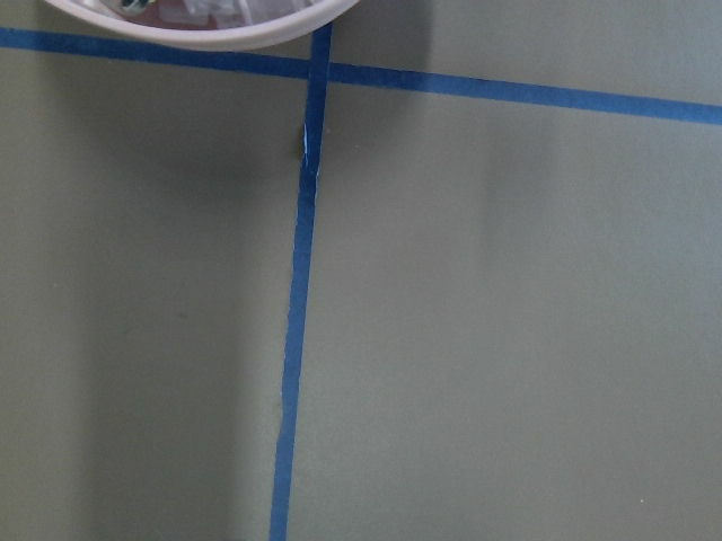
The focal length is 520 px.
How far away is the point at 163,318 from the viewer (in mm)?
291

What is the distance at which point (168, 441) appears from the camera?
0.983 ft

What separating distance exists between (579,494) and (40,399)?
0.319 metres

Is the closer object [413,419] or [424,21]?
[424,21]

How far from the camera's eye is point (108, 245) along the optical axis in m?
0.285

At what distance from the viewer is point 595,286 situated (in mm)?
298

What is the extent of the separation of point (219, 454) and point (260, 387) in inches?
1.85

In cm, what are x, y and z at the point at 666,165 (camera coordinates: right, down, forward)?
(17.0, -5.8, 29.1)

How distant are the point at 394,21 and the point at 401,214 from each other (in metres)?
0.102

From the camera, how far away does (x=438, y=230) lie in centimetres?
29.1

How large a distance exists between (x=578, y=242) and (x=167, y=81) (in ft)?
0.790

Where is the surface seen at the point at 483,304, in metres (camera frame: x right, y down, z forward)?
(0.069, 0.021, 0.297)

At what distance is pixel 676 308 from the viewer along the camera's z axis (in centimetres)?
30.2

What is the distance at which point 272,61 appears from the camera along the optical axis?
0.276 m

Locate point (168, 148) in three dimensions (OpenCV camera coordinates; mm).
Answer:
(-104, -65, 279)

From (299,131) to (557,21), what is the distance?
0.151 meters

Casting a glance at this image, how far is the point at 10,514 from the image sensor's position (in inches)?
11.86

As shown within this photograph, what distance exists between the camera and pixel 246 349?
295 mm

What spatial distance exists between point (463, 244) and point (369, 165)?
0.068 m

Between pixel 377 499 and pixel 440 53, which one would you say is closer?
pixel 440 53
